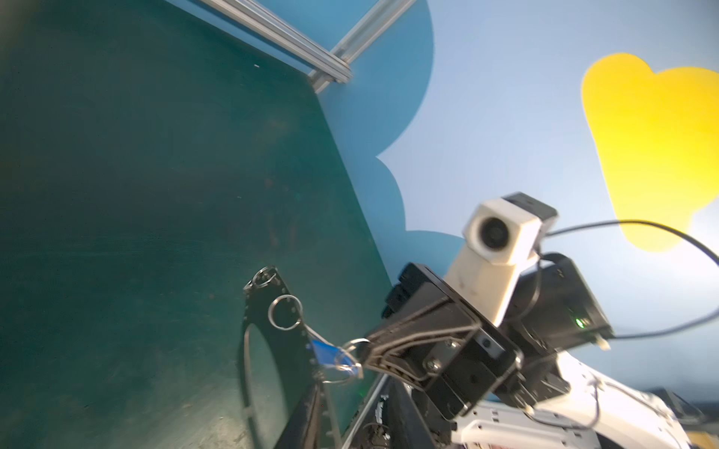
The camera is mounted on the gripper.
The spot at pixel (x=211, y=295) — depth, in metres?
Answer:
That's 0.318 metres.
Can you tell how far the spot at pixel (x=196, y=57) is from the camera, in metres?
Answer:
Around 0.406 metres.
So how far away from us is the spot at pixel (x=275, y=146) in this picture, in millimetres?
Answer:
Roughly 490 millimetres from the viewpoint.
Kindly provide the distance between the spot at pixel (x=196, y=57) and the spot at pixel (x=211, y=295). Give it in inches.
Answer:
approx 14.3 inches
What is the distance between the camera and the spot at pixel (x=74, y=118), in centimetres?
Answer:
Roughly 26.3 centimetres.
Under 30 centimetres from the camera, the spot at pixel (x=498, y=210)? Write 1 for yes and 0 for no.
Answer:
1
